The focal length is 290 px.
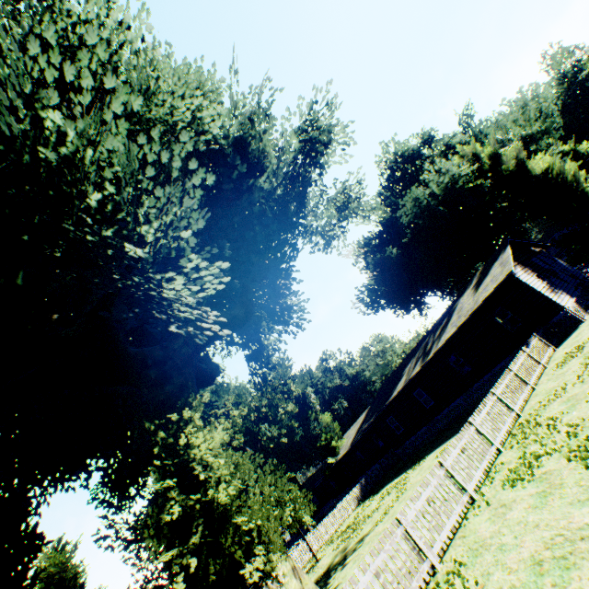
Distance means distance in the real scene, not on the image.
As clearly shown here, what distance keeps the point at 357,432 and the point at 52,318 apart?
37.7 meters

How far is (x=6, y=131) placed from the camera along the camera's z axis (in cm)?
706

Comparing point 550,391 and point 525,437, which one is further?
point 550,391

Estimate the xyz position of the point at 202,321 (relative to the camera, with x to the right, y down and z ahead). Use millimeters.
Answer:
(-5854, 1718, 18641)

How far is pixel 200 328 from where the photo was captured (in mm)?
18234

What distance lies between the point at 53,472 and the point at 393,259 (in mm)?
33258

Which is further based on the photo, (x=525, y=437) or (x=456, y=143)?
(x=456, y=143)

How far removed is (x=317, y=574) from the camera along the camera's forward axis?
1842 cm

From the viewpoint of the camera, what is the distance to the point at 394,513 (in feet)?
48.9

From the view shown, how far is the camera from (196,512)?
8.04 meters

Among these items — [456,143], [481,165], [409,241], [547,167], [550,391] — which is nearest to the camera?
[550,391]

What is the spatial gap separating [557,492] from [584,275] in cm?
2547

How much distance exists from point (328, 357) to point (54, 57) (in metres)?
56.5

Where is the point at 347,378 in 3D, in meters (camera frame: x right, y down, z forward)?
(10.61, 16.89, 59.06)

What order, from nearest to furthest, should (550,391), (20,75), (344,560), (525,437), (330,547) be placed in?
(20,75) < (525,437) < (550,391) < (344,560) < (330,547)

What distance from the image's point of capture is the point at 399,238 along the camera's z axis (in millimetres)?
36406

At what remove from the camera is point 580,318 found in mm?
16875

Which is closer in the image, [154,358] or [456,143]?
[154,358]

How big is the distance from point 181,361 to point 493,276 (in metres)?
20.6

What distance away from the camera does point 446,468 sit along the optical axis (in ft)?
29.6

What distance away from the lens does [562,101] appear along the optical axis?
202 ft

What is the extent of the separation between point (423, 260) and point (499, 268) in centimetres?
1589

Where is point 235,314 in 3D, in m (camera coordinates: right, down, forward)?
(-4.12, 1.37, 20.42)
